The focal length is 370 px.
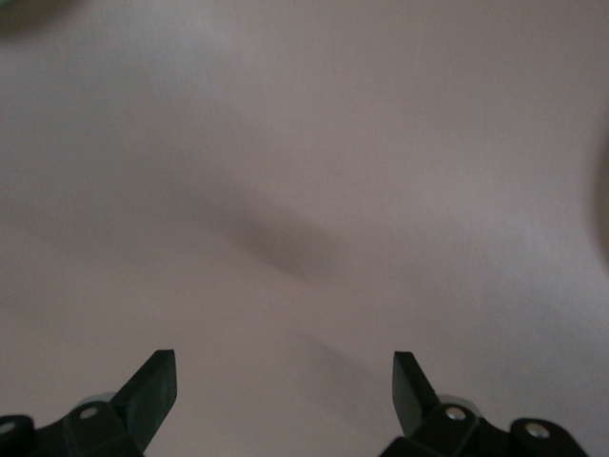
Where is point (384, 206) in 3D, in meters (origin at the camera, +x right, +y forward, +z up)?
(0.048, 0.228, 0.016)

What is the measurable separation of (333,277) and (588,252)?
0.518ft

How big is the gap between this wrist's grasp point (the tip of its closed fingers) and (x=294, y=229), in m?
0.10

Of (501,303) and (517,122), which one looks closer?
(517,122)

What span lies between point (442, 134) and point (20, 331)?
0.32 m

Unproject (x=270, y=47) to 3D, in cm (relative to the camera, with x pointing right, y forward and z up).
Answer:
(-2.1, 21.4, 10.8)

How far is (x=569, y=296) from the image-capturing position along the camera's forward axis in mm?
231

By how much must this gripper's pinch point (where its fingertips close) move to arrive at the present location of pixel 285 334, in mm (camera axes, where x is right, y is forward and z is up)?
(-4, 85, -7)

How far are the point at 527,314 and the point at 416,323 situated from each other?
0.232 ft

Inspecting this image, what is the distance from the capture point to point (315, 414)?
260 mm

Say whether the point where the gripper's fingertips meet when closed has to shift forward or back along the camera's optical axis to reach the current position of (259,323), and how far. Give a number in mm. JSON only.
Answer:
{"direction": "forward", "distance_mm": 85}

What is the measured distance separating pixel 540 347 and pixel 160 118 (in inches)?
11.19

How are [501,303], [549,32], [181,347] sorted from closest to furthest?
1. [549,32]
2. [501,303]
3. [181,347]

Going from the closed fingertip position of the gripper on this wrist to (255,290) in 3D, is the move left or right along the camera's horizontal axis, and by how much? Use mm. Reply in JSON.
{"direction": "left", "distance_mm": 24}

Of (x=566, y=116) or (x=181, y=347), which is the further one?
(x=181, y=347)

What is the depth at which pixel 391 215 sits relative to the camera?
0.750 ft

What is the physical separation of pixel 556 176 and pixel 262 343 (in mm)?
212

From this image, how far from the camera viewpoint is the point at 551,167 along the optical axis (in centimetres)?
21.7

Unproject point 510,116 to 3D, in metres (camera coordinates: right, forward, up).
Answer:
(0.118, 0.213, 0.067)

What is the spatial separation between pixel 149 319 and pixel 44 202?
0.10 meters

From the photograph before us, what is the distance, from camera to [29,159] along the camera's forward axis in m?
0.24

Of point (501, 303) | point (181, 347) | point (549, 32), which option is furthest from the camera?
point (181, 347)

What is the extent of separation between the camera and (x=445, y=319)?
0.24 m

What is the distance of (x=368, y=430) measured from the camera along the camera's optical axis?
10.23 inches

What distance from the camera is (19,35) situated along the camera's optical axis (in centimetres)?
22.2

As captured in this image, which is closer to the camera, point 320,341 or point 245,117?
point 245,117

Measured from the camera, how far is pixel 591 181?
0.22 meters
